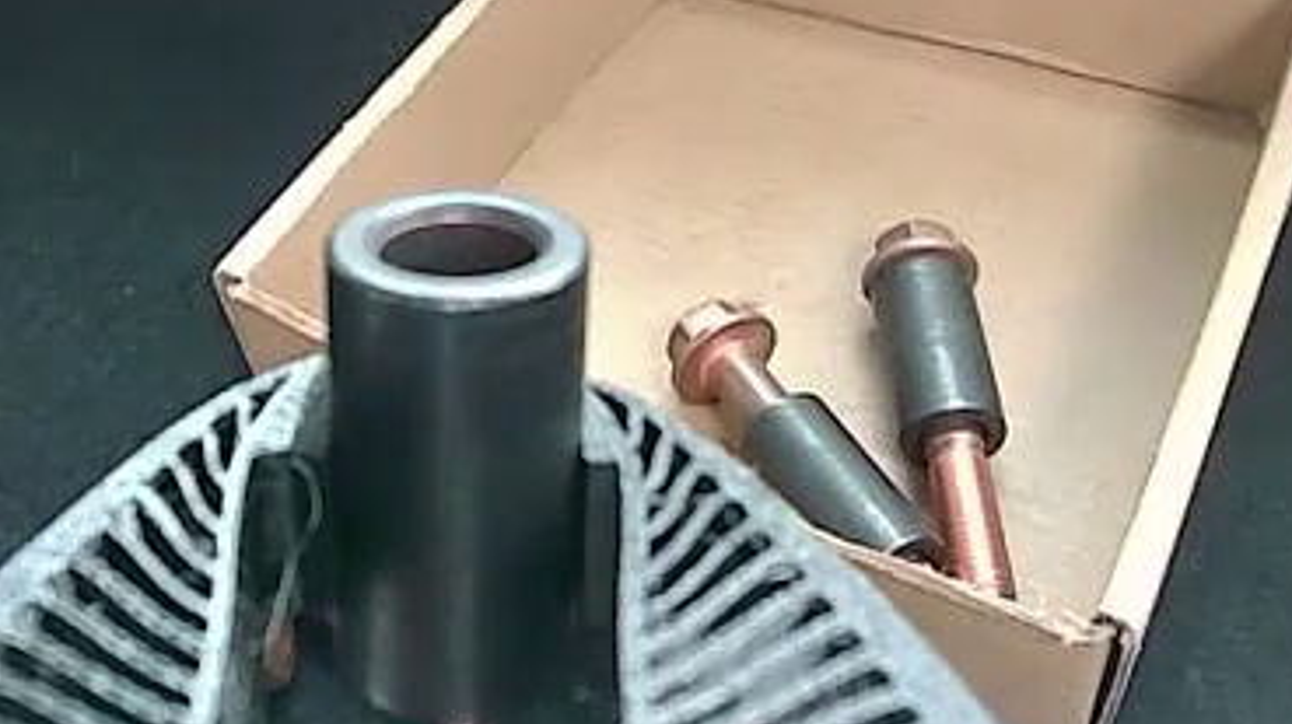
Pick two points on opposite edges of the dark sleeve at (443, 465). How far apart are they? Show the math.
True span ≈ 1.9 cm
Opposite edges: (327, 464), (583, 468)
Span in the image = √((583 − 327)² + (468 − 464)²) = 256 px
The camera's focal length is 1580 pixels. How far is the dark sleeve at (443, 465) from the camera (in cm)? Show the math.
Distance = focal length × true span ÷ span in the image = 1580 × 1.9 ÷ 256 = 11.7 cm
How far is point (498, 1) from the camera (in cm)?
32.0
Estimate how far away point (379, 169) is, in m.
0.300
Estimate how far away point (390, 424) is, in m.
0.113
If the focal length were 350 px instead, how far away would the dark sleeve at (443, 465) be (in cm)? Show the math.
Distance = focal length × true span ÷ span in the image = 350 × 1.9 ÷ 256 = 2.6 cm
